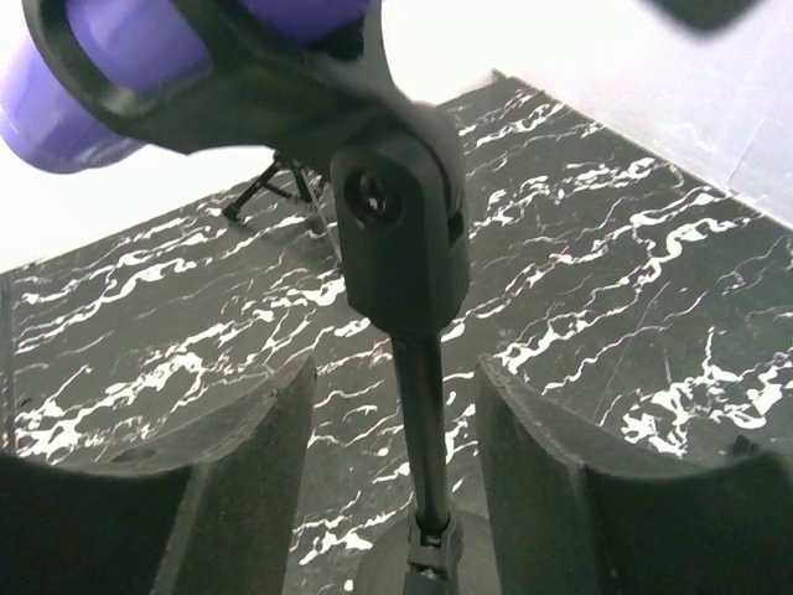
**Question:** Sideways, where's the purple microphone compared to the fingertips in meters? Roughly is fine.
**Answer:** From here, 0.04 m left.

